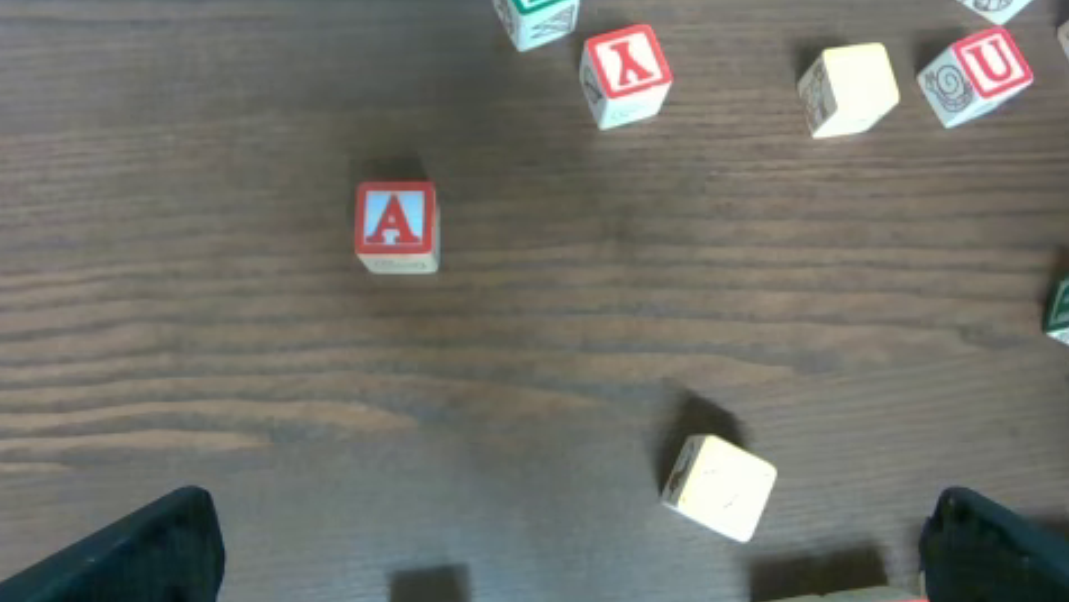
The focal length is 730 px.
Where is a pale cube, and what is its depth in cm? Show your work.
Pixel: (847, 90)
Edge pixels: (836, 47), (859, 132)
Size in pixels = sqrt((859 - 836)^2 + (132 - 47)^2) = 88 px
Actual size ≈ 4.0 cm
Distance from the camera = focal length * actual size / size in pixels = 730 * 4.0 / 88 = 33.2 cm
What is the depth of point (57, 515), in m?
0.28
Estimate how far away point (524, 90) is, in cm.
33.7
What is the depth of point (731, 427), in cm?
30.8
